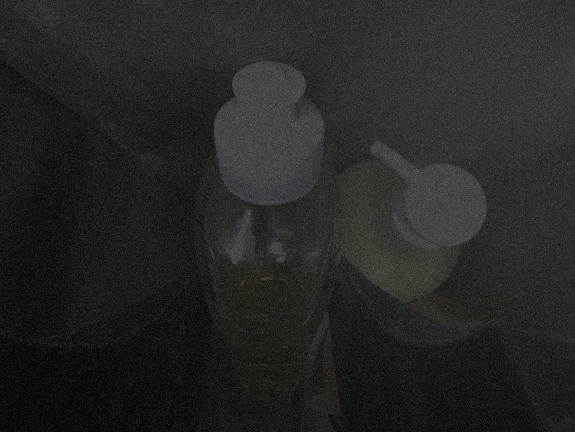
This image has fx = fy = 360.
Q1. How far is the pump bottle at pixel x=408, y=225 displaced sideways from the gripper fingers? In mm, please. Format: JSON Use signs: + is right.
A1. {"right_mm": 50}

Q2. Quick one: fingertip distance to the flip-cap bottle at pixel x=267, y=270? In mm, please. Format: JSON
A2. {"answer_mm": 50}

